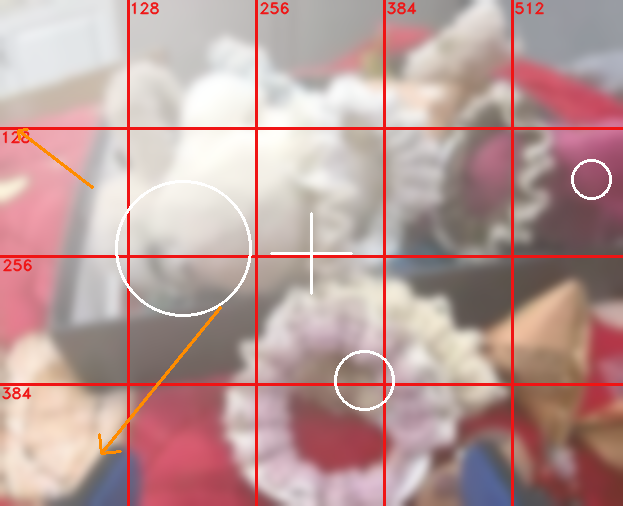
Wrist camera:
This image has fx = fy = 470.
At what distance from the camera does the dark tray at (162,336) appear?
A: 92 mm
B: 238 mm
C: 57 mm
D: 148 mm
D: 148 mm
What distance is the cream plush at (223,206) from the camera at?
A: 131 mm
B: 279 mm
A: 131 mm
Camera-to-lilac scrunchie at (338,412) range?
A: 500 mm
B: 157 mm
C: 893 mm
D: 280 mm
B: 157 mm
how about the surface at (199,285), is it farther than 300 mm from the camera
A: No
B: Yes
A: No
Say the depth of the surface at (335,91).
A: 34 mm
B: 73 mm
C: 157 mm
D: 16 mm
C: 157 mm
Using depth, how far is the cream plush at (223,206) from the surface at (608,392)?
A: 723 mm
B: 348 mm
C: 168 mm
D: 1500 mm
C: 168 mm
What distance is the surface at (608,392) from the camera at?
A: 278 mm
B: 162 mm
B: 162 mm
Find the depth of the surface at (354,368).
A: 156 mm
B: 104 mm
A: 156 mm
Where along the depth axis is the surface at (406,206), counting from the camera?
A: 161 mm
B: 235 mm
A: 161 mm
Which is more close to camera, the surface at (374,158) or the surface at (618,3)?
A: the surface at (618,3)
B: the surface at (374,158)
B: the surface at (374,158)
